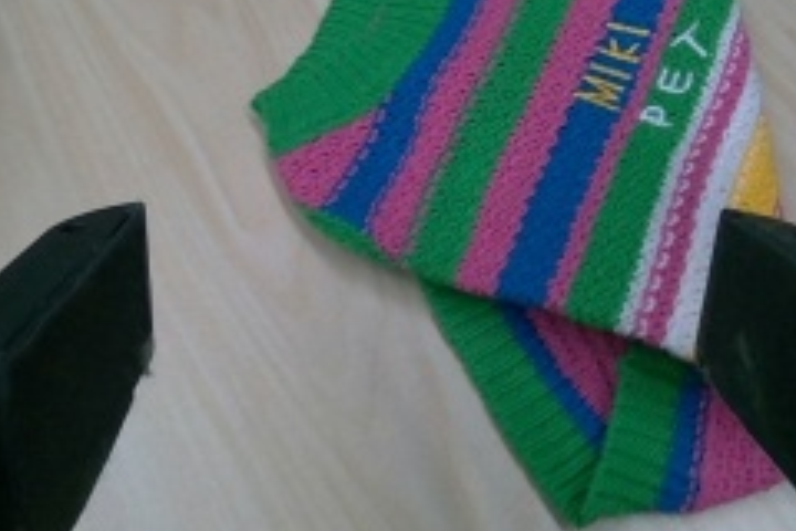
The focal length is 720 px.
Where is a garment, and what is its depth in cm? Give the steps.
Position in the image: (519, 137)
Edges: (352, 247), (768, 149)
Apparent span = √((768 − 352)² + (247 − 149)²) = 427 px
Actual span ≈ 11.9 cm
Distance from the camera = focal length × actual span ÷ apparent span = 720 × 11.9 ÷ 427 = 20.1 cm
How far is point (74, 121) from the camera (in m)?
0.253
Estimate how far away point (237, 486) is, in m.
0.196
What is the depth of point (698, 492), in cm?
18.0
